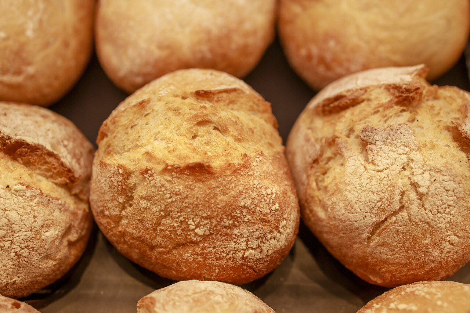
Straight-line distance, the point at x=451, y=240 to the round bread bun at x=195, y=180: 5 inches.
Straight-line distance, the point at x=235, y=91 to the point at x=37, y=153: 4 inches.
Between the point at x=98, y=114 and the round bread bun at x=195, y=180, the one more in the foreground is the round bread bun at x=195, y=180.
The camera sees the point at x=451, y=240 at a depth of 8 inches.
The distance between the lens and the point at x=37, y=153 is 9 inches.
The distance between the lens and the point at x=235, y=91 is 9 inches.
